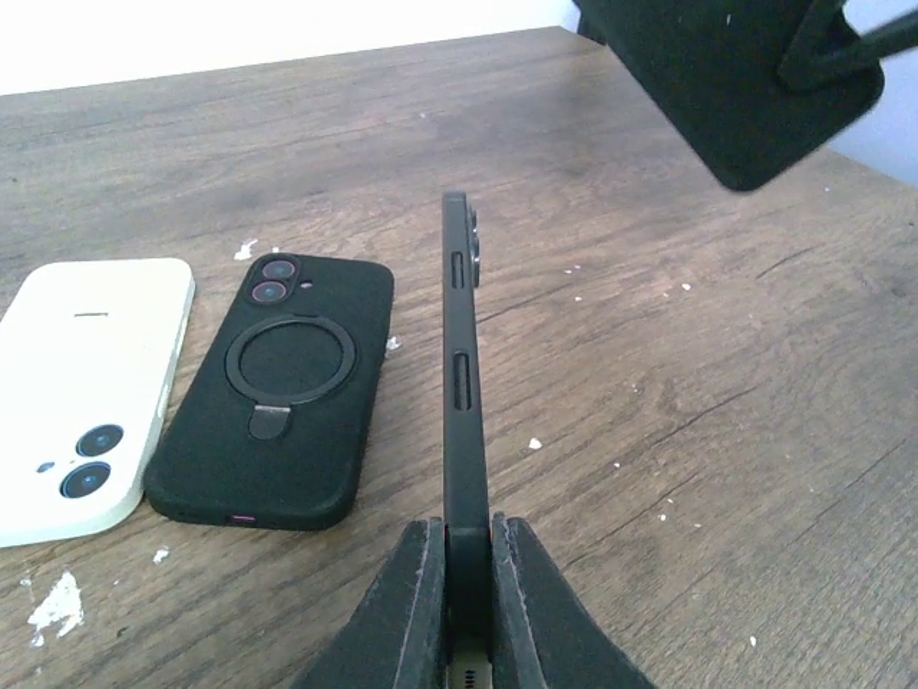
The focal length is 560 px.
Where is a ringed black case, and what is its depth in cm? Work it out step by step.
Location: (280, 389)
Edges: (196, 376), (372, 411)
Size in the image = √((372 - 196)² + (411 - 376)²) = 179 px
Physical size ≈ 7.6 cm
Depth = focal length · physical size / size in the image = 560 · 7.6 / 179 = 23.8 cm
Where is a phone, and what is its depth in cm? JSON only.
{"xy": [456, 389], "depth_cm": 11.2}
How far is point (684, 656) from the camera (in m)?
0.18
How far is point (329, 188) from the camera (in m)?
0.38
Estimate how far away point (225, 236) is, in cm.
32.7
